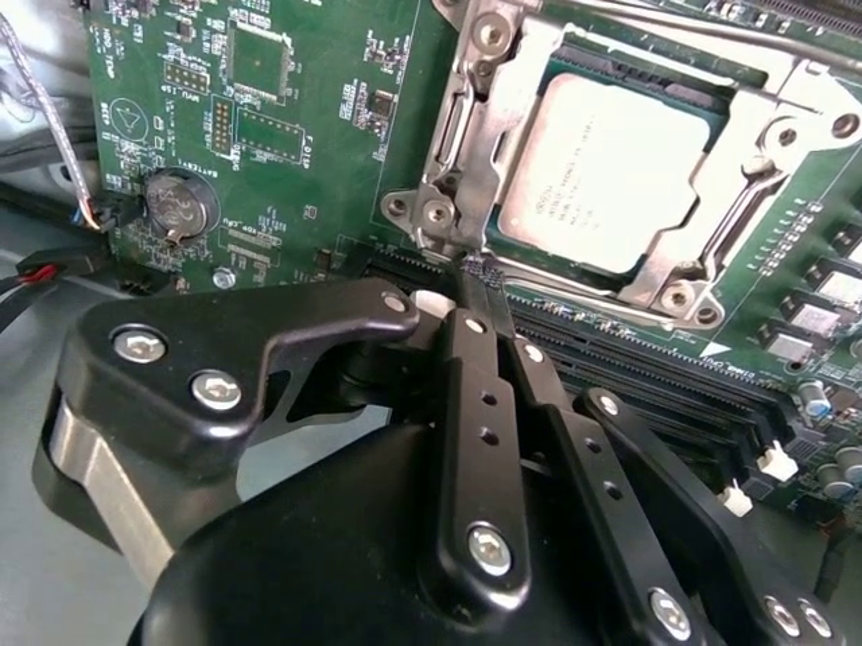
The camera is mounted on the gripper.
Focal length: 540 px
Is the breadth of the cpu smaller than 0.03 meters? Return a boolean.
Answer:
False
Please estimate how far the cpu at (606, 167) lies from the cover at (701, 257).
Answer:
~0.037 meters
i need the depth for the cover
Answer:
~0.140 meters
